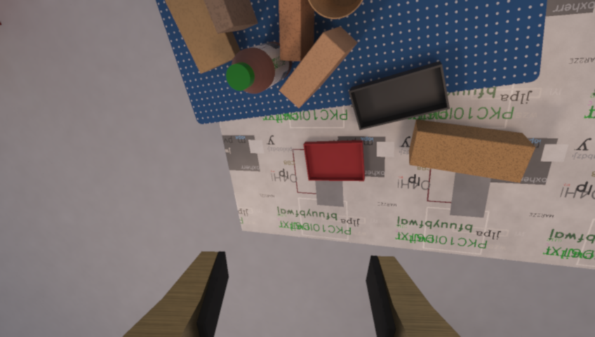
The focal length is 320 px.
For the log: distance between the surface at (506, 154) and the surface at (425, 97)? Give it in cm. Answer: 12.0 cm
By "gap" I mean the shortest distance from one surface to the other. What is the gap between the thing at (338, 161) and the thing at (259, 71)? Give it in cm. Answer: 10.2 cm
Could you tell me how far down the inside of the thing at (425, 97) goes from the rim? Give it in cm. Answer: 2.5 cm
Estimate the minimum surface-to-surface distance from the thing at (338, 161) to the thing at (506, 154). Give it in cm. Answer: 6.5 cm
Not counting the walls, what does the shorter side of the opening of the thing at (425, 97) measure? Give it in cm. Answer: 5.2 cm
